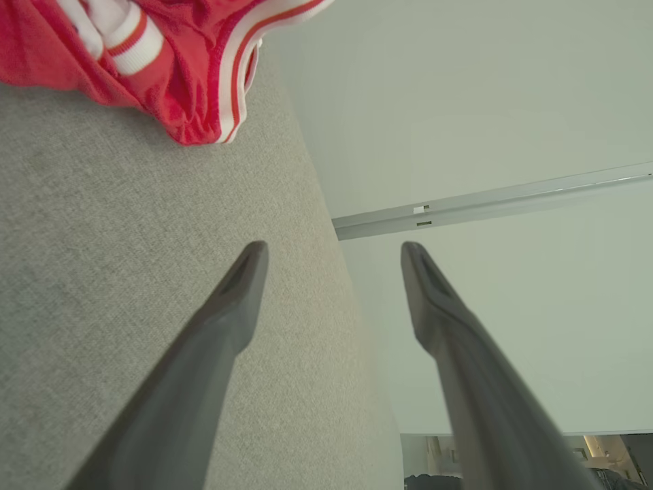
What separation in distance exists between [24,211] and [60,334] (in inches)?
1.90

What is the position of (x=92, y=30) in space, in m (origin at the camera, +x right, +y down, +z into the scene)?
(-0.083, -0.076, 0.111)

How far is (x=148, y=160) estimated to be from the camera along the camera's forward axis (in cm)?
16.9

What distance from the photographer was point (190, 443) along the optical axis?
0.200ft

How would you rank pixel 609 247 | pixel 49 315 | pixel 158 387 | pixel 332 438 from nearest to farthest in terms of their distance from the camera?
pixel 158 387 → pixel 49 315 → pixel 332 438 → pixel 609 247

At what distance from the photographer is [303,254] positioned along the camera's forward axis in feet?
1.106

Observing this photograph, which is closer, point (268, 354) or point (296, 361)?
point (268, 354)

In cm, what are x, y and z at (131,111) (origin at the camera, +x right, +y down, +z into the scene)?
(-9.9, -6.8, 16.3)

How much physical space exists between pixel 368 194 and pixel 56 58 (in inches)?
27.87

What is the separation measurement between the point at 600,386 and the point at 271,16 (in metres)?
1.231

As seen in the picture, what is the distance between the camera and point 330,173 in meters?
0.766

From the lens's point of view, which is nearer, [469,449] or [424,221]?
[469,449]

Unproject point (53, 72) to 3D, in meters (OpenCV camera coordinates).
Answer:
(-0.089, -0.056, 0.102)

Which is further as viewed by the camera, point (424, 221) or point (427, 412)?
point (427, 412)

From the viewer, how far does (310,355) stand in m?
0.316

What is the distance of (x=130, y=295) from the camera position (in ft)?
0.501

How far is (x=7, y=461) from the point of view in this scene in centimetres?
10.6

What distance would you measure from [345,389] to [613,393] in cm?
100.5

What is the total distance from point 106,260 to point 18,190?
0.138ft

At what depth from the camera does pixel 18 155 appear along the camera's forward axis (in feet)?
0.380

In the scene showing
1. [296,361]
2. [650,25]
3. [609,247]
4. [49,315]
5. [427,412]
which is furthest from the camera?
[427,412]

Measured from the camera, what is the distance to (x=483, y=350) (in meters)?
0.068

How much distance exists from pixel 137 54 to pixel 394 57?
0.586 metres
